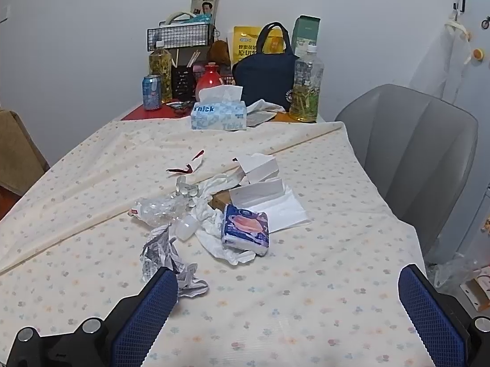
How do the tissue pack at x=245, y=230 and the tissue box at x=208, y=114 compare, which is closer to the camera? the tissue pack
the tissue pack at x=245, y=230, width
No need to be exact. 5 centimeters
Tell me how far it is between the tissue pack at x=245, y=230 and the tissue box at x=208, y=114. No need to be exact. 41 centimeters
